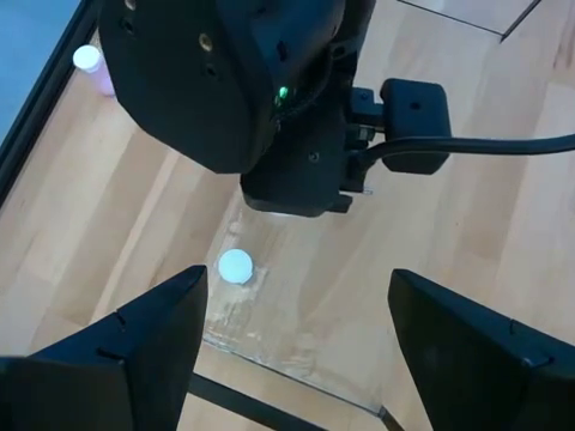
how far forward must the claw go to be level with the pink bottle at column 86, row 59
326 millimetres
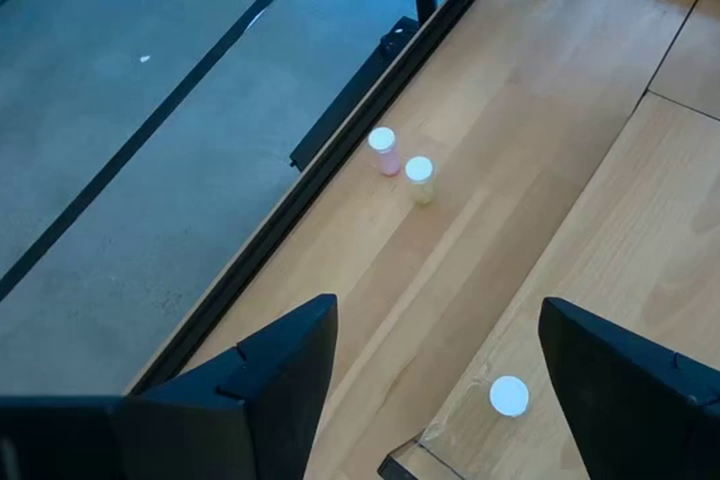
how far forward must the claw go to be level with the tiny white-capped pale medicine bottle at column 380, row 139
353 millimetres
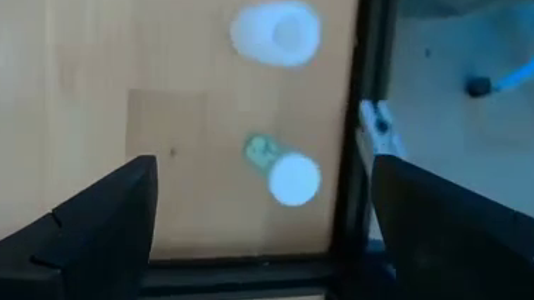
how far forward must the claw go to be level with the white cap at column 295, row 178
111 millimetres
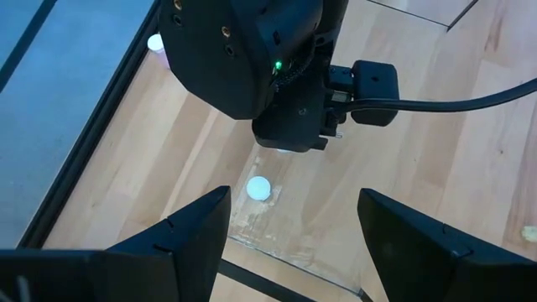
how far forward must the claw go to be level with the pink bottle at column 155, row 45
330 millimetres
